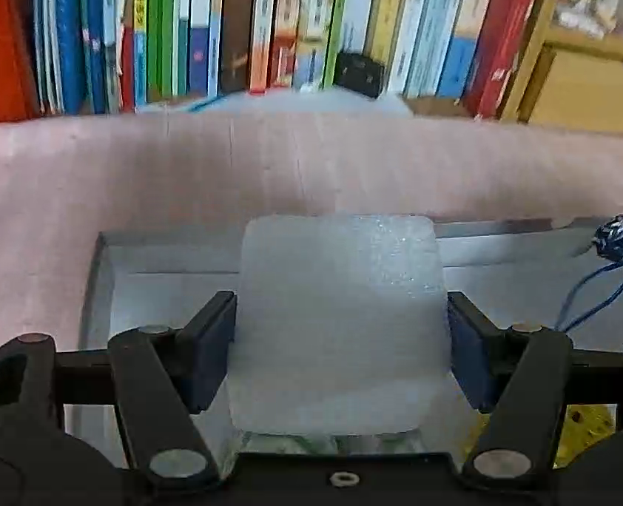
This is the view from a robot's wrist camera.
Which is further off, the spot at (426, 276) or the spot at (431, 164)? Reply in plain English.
The spot at (431, 164), it's more distant.

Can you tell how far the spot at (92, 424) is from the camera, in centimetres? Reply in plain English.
The depth is 21.4 centimeters.

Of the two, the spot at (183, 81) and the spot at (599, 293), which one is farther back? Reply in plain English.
Probably the spot at (183, 81).

